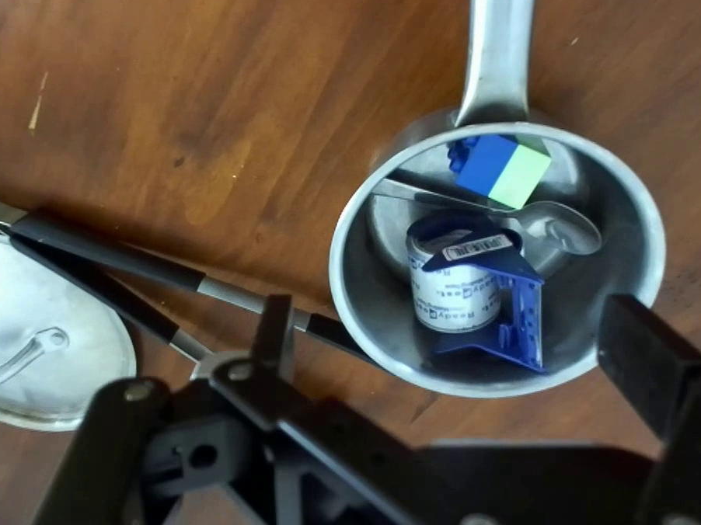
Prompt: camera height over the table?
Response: 0.312 m

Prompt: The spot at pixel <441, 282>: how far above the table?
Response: 0.060 m

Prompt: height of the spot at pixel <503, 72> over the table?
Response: 0.066 m

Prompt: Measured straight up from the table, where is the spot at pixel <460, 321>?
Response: 0.061 m

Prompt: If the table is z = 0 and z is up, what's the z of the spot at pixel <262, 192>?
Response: 0.000 m

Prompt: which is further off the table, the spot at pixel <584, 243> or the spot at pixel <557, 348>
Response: the spot at pixel <557, 348>

